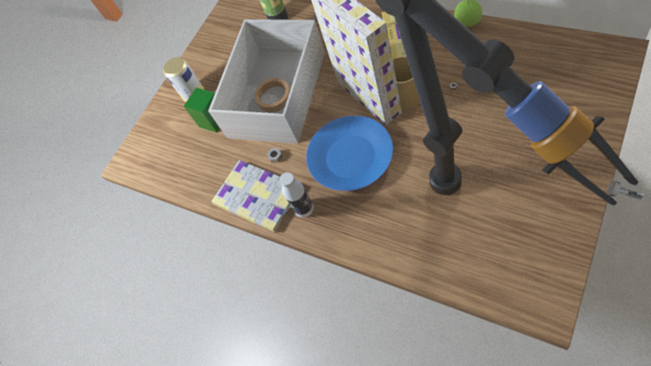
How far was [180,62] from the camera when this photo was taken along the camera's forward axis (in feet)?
4.601

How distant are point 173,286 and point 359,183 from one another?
3.949ft

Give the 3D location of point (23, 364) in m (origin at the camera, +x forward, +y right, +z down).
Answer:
(2.113, -1.194, 0.720)

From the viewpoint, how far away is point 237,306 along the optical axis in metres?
2.026

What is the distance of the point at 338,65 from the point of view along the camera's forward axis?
1.304 m

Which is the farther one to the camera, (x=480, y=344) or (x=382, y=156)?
(x=480, y=344)

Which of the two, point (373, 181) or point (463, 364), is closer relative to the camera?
point (373, 181)

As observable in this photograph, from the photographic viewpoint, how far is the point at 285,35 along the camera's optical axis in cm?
143.9

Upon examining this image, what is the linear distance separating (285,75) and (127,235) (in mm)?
1235

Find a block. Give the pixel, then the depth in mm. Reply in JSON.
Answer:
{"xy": [201, 109], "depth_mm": 1344}

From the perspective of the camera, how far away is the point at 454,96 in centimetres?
130.6

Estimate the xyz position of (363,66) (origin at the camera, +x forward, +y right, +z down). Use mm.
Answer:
(1166, 83, -255)

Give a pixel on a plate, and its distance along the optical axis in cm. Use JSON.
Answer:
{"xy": [349, 153], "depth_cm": 129.0}

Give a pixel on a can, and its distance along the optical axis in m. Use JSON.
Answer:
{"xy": [181, 77], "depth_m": 1.401}

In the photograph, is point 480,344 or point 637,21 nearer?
point 637,21

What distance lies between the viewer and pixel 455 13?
137.7cm

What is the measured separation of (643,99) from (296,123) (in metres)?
1.503

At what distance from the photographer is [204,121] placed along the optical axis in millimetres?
1388

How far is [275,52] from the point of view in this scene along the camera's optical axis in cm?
150.9

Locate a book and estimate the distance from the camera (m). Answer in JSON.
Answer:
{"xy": [253, 196], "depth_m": 1.277}

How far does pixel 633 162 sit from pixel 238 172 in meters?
1.480
